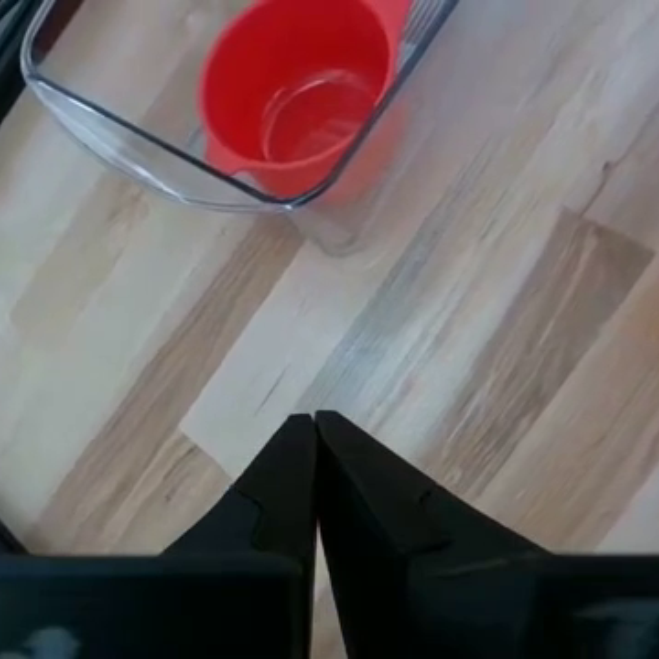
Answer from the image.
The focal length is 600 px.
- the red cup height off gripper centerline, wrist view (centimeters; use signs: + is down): -8.6
